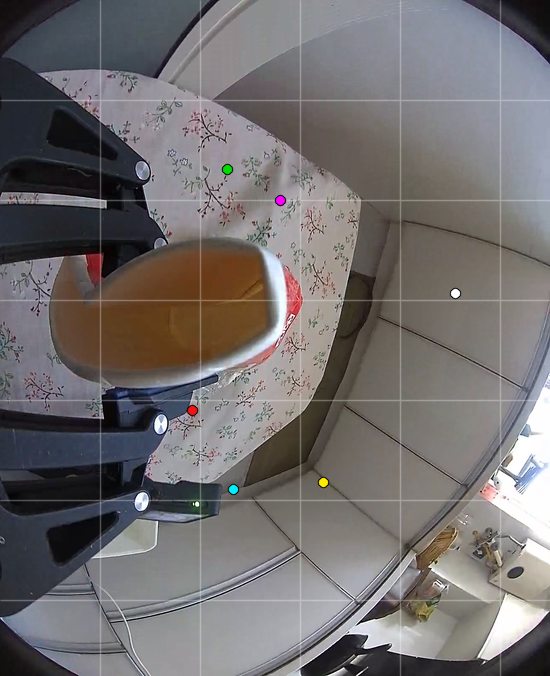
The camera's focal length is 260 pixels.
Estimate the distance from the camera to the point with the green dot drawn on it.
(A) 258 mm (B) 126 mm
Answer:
(A) 258 mm
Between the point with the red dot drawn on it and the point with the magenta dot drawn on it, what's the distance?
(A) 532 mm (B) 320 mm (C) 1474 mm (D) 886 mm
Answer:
(B) 320 mm
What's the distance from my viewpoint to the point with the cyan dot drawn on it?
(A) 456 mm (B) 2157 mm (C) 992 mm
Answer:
(C) 992 mm
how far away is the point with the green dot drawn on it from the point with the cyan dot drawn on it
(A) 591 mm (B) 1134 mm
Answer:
(B) 1134 mm
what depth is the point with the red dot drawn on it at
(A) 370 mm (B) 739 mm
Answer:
(A) 370 mm
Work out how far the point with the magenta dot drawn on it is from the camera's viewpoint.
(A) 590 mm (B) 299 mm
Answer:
(B) 299 mm
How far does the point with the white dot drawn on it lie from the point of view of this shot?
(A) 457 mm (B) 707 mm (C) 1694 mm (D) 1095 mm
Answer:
(B) 707 mm
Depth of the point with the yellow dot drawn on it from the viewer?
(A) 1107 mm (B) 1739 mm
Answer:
(A) 1107 mm
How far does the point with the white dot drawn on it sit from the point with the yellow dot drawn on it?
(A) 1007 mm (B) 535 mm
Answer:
(A) 1007 mm
